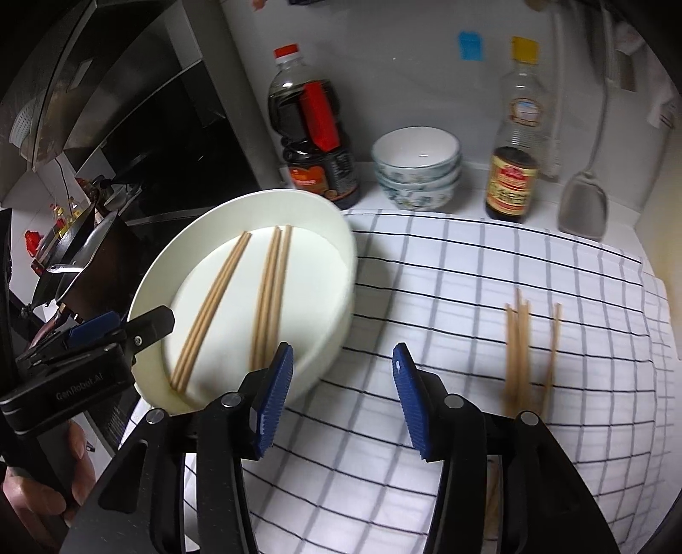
Depth of the point at (177,283) from the viewer, in centimeters? Reply in plain English. -> The camera is separated from the point at (177,283) by 33.2 centimetres.
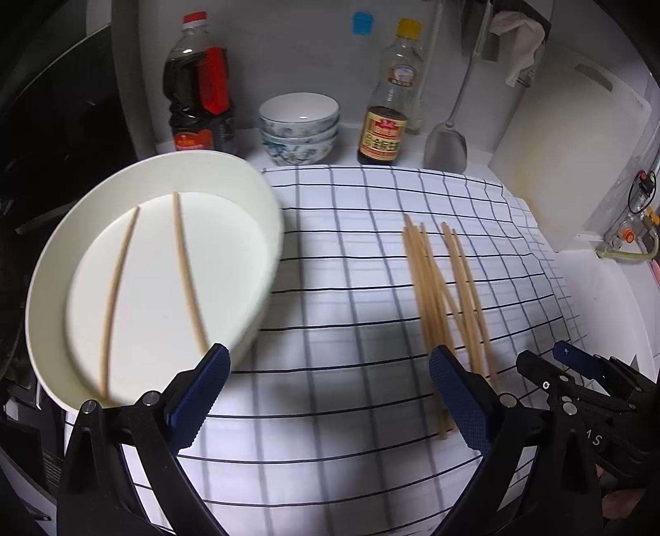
Depth of the point at (307,429) from the viewer, in centimeters? Reply in plain English. -> The camera is separated from the point at (307,429) by 17.4 centimetres.
